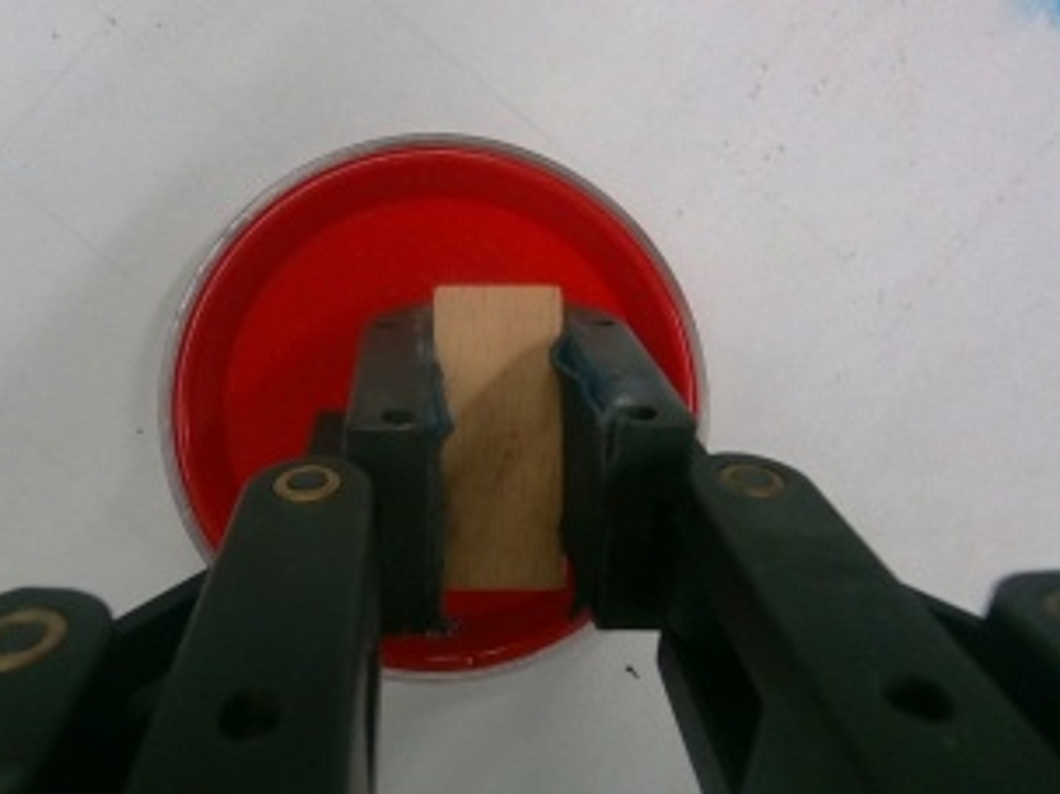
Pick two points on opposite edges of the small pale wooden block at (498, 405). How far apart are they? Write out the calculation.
Real span ≈ 3.8 cm
Edges: (498, 288), (498, 585)
Span in the image = 585 − 288 = 297 px
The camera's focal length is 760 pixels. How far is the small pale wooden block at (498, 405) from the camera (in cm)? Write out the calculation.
Distance = focal length × real span / span in the image = 760 × 3.8 / 297 = 9.7 cm
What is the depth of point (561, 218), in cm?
11.0
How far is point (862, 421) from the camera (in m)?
0.126
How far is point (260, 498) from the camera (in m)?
0.074
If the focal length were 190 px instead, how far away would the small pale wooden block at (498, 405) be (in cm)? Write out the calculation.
Distance = focal length × real span / span in the image = 190 × 3.8 / 297 = 2.4 cm
